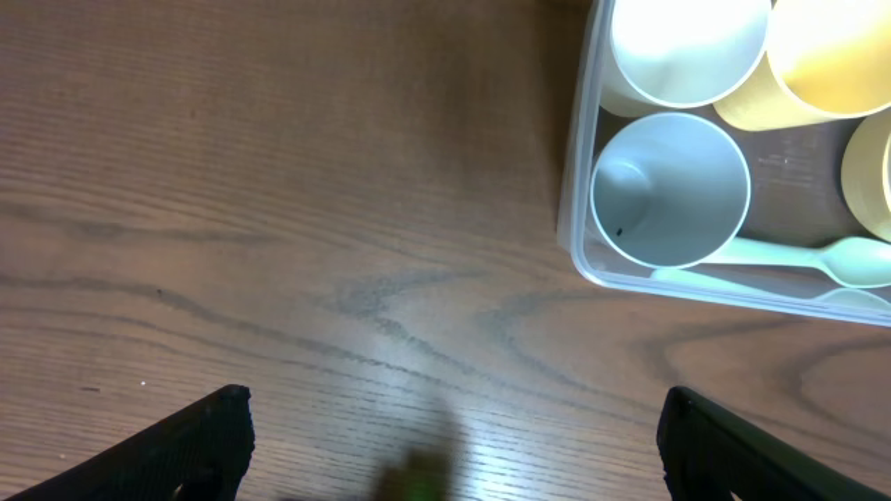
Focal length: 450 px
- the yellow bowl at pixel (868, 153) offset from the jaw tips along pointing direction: 8 inches
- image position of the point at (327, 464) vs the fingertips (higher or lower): lower
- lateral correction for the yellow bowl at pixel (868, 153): 10 inches to the right
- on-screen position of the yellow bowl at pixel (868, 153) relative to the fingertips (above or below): above
